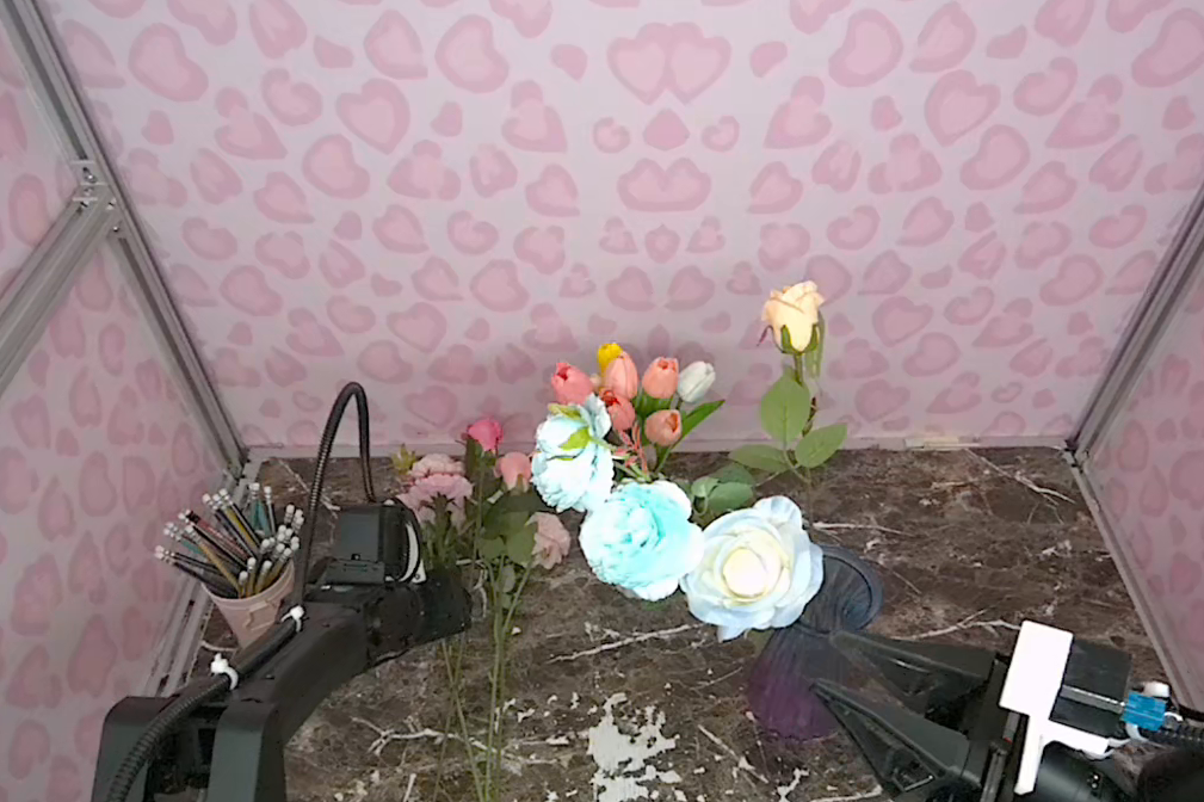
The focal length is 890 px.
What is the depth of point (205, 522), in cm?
96.3
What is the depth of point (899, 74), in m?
0.900
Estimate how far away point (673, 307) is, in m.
1.104
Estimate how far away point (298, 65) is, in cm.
88.6
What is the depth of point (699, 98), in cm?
91.8
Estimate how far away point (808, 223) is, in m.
1.025
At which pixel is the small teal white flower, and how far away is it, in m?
(573, 457), 0.523 m
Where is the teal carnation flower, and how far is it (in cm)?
(642, 534), 55.4 cm
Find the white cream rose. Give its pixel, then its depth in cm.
(752, 571), 55.3 cm
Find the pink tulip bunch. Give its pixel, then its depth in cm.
(653, 411), 83.4 cm
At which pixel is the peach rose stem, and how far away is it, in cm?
(792, 314), 73.9 cm
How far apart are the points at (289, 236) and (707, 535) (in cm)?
71.6
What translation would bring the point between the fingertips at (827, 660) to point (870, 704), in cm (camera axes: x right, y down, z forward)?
1.6, 1.8, -2.4
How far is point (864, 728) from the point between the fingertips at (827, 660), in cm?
4.0
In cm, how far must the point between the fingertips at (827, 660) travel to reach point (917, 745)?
6.2
